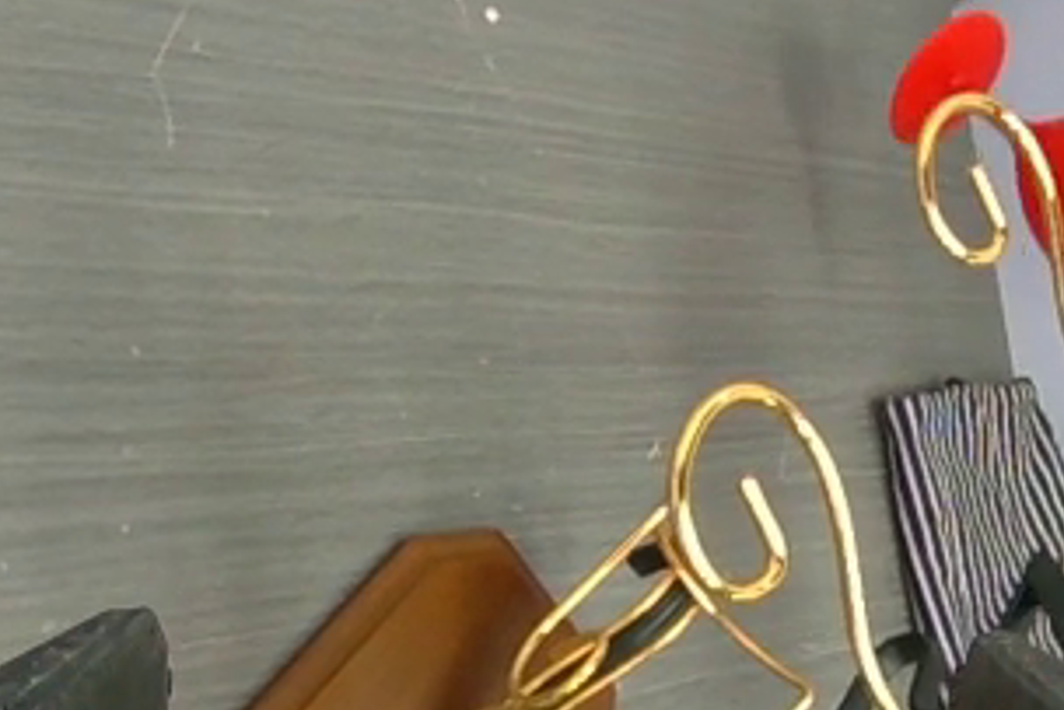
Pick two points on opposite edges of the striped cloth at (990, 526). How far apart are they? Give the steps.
Real size ≈ 13.2 cm
Endpoints: (958, 381), (1008, 606)
Size in pixels = √((1008 − 958)² + (606 − 381)²) = 230 px
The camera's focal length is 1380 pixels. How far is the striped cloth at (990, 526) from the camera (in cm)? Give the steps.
Distance from the camera = focal length × real size ÷ size in pixels = 1380 × 13.2 ÷ 230 = 79.2 cm
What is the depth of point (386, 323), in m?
0.553
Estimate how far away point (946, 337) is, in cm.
82.1
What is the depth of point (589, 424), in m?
0.618
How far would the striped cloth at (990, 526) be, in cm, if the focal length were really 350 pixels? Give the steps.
Distance from the camera = focal length × real size ÷ size in pixels = 350 × 13.2 ÷ 230 = 20.1 cm
